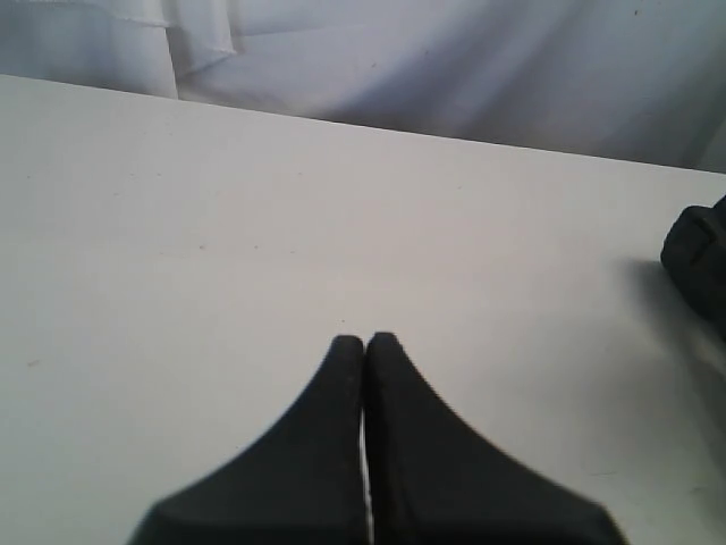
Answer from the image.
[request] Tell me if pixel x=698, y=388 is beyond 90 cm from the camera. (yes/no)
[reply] No.
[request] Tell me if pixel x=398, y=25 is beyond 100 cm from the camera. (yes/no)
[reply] No.
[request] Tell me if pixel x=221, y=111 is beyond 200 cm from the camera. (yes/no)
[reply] No.
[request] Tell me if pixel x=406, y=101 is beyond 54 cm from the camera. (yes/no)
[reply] Yes.
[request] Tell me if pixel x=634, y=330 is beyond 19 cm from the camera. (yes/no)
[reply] Yes.
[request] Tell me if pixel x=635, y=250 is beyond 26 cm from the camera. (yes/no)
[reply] Yes.
